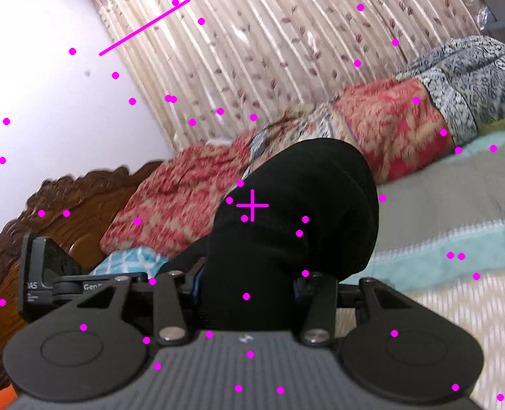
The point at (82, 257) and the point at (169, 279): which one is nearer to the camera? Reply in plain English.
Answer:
It looks like the point at (169, 279) is nearer.
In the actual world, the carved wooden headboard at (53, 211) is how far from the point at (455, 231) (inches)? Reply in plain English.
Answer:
It comes to 53.5 inches.
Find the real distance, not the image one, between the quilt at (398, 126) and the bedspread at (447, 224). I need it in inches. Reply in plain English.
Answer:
Around 10.2 inches, point to point.
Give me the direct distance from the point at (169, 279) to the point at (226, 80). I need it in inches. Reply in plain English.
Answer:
Estimated: 51.6 inches.
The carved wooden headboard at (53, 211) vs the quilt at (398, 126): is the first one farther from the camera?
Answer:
yes
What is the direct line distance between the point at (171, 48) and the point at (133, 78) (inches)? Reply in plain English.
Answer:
Looks like 13.7 inches.
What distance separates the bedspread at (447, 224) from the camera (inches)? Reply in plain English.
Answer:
The camera is 10.5 inches from the bedspread at (447, 224).
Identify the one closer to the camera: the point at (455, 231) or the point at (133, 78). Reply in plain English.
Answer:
The closer one is the point at (455, 231).
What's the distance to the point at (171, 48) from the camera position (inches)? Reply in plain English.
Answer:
Depth: 46.7 inches.
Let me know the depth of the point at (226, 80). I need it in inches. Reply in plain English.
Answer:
Estimated at 47.0 inches.
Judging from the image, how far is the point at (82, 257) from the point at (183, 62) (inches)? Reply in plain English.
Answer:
Looks like 45.8 inches.
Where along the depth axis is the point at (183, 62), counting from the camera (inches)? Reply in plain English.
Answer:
47.7 inches or so.
